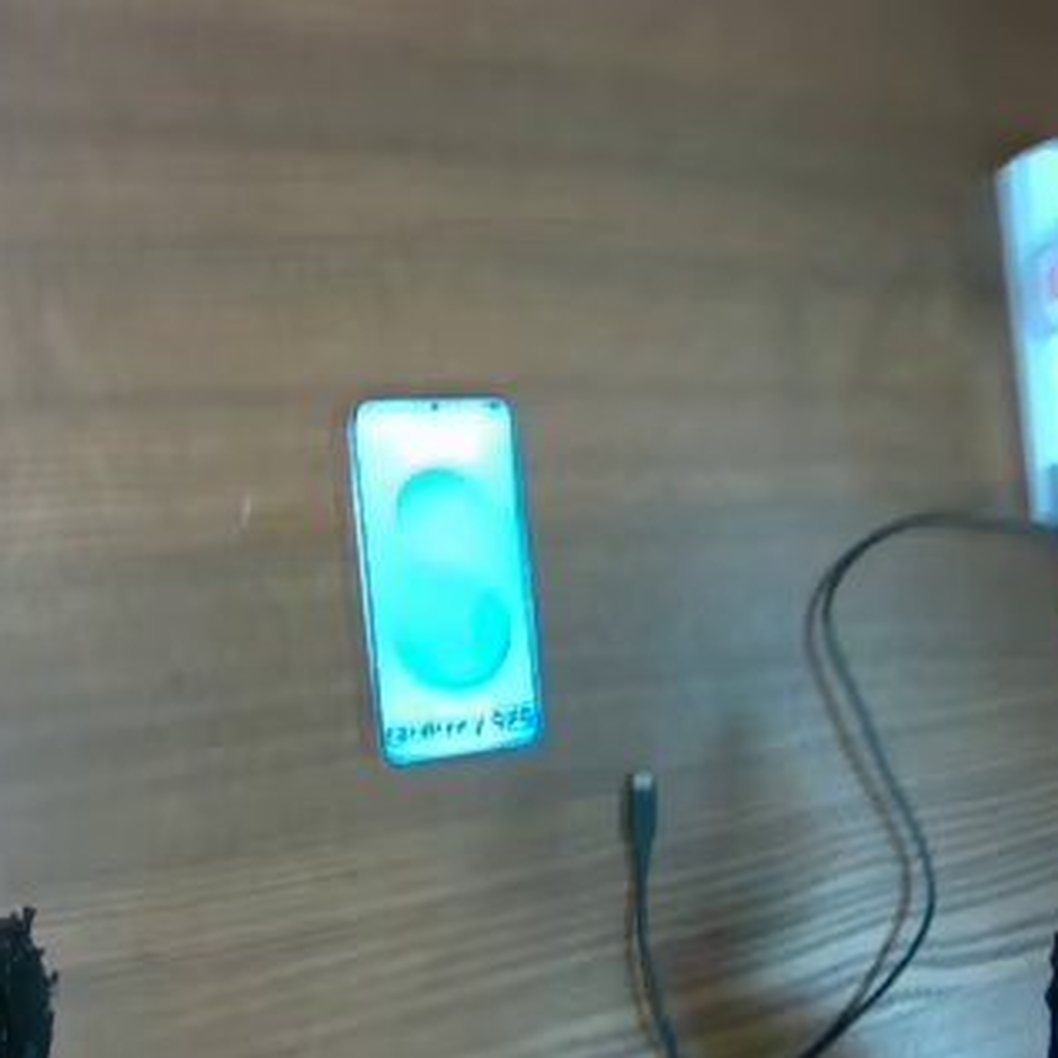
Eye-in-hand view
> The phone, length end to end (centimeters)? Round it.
15
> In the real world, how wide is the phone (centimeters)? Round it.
7
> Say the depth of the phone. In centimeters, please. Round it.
45
